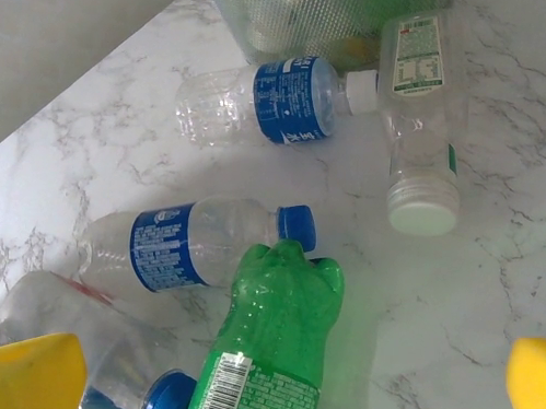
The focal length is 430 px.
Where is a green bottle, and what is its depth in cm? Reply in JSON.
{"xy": [257, 390], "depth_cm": 18.9}
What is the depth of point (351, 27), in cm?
32.9
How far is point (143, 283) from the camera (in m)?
0.274
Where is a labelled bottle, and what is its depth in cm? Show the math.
Position in the image: (289, 101)
Edges: (272, 64), (283, 143)
Size in pixels = sqrt((283 - 272)^2 + (143 - 64)^2) = 80 px
Actual size: about 5.9 cm
Depth = focal length * actual size / size in pixels = 430 * 5.9 / 80 = 31.7 cm
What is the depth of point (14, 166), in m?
0.489
